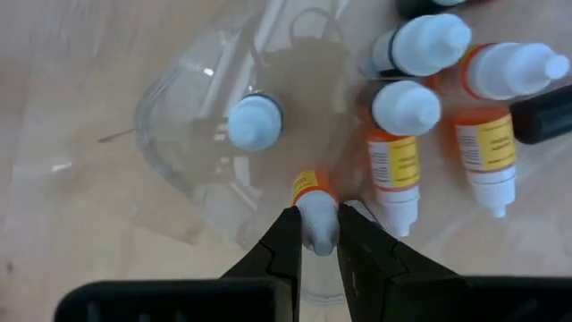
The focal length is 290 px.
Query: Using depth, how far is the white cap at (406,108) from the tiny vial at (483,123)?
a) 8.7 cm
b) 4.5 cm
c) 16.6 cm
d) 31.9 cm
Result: b) 4.5 cm
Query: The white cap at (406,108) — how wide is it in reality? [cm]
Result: 2.0 cm.
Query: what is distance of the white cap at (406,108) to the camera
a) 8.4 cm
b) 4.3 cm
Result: a) 8.4 cm
